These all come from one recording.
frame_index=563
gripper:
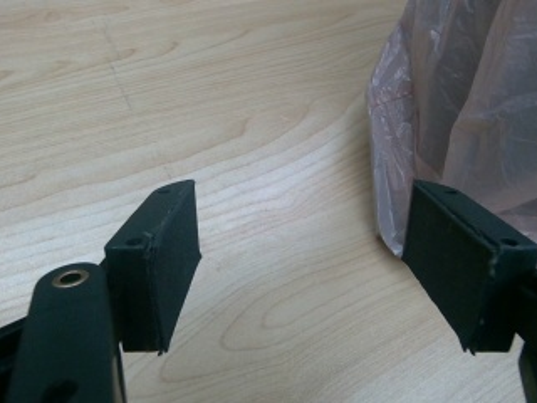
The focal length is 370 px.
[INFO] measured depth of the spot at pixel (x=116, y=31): 286mm.
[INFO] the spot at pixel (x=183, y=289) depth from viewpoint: 98mm.
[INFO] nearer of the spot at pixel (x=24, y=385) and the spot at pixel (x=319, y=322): The spot at pixel (x=24, y=385).
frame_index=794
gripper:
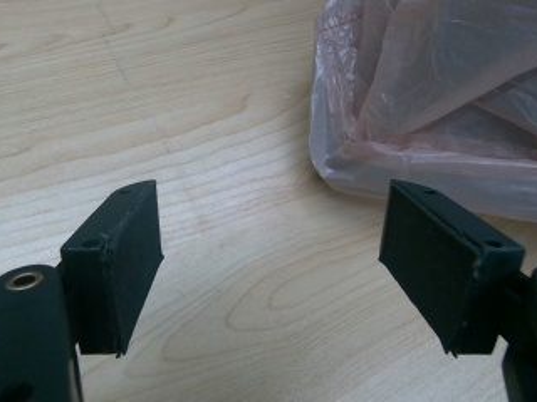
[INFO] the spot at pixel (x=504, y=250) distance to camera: 73mm.
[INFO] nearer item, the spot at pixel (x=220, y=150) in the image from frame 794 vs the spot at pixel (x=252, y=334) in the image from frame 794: The spot at pixel (x=252, y=334) in the image from frame 794.
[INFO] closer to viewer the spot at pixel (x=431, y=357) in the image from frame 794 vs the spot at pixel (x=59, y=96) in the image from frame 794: The spot at pixel (x=431, y=357) in the image from frame 794.
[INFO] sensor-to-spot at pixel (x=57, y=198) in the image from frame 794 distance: 174mm.
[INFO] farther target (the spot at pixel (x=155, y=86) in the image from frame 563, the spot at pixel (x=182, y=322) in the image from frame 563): The spot at pixel (x=155, y=86) in the image from frame 563.
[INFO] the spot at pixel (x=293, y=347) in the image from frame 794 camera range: 160mm.
